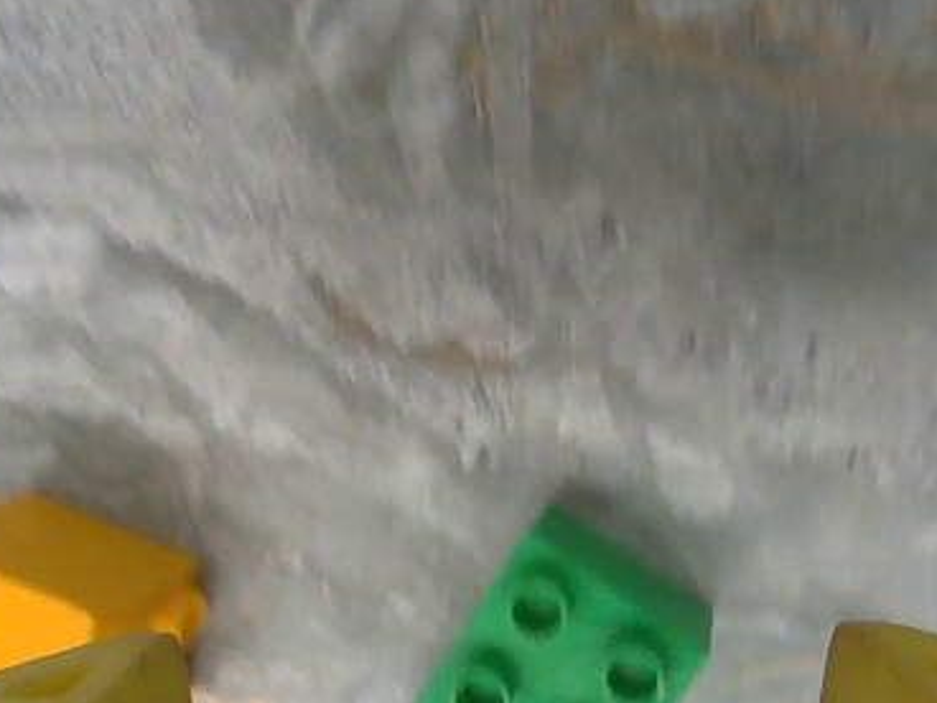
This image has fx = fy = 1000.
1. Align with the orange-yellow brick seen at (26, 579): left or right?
left
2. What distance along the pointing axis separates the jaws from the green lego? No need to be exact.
4 cm
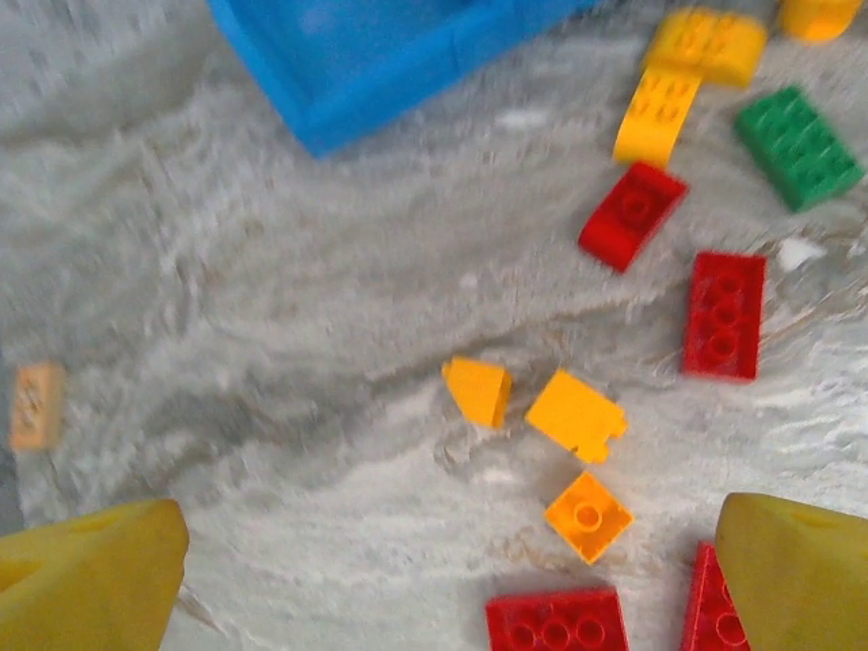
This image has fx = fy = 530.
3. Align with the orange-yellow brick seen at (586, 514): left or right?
right
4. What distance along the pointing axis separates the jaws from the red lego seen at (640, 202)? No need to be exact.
23 cm
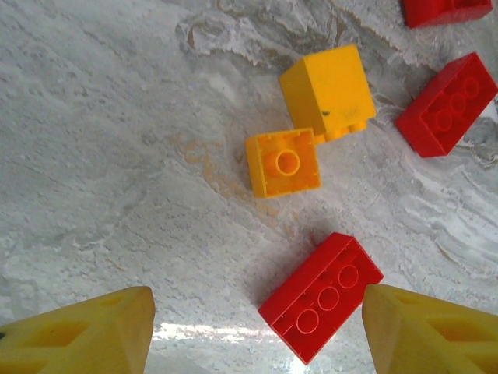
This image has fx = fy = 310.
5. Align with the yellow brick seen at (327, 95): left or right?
right
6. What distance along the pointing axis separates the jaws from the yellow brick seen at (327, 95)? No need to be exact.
9 cm
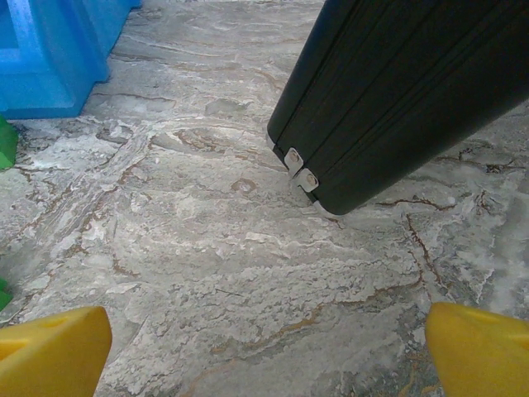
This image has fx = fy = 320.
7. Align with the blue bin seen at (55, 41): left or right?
left
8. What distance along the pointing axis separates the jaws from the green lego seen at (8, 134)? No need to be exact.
14 cm
